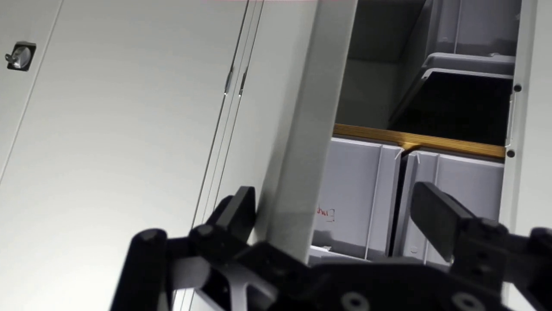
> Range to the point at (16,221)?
The point at (16,221) lies at roughly 32.8 inches from the camera.
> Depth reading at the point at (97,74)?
Seen from the camera, the point at (97,74) lies at a depth of 34.1 inches.
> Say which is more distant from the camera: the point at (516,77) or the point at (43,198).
Of the point at (516,77) and the point at (43,198), the camera is farther from the point at (43,198).
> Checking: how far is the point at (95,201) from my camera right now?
Relative to the camera, the point at (95,201) sits at a depth of 31.2 inches.
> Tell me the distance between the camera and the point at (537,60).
From the lens, the point at (537,60) is about 25.4 inches away.
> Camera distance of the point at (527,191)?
The distance from the camera to the point at (527,191) is 23.8 inches.
